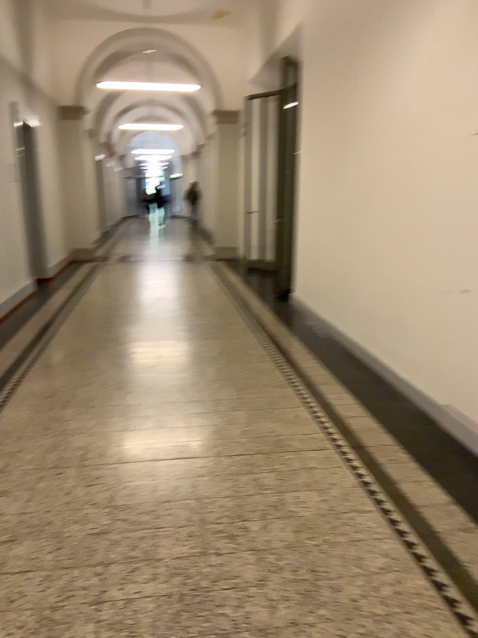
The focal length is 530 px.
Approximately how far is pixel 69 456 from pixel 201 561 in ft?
3.75

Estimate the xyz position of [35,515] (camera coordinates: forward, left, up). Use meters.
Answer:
(2.39, 0.92, -0.89)

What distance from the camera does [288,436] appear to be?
3182mm

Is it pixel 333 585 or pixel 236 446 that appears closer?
pixel 333 585

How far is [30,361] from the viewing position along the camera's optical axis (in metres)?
4.52

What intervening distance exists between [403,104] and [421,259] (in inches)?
44.6

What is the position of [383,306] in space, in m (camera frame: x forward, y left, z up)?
(4.24, -1.14, 0.08)

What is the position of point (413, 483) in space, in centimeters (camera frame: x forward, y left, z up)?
(266, -87, -83)

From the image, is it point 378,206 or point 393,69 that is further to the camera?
point 378,206

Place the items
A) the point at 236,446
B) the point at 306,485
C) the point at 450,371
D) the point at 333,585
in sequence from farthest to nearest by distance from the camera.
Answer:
1. the point at 450,371
2. the point at 236,446
3. the point at 306,485
4. the point at 333,585

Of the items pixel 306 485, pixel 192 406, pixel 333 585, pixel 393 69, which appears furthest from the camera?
pixel 393 69

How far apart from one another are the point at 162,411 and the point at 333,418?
3.69 ft

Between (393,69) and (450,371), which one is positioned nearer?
(450,371)

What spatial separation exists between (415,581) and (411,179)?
2.65m

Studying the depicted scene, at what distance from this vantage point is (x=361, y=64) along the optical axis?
4.55m

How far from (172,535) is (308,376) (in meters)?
2.15

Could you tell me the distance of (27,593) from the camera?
1932 mm

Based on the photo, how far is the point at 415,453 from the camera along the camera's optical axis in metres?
2.96

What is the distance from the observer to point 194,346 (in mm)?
4914

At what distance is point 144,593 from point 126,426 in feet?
4.72

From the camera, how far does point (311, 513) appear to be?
2.41m

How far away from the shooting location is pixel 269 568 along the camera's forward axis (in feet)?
6.78

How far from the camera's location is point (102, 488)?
2.60 m
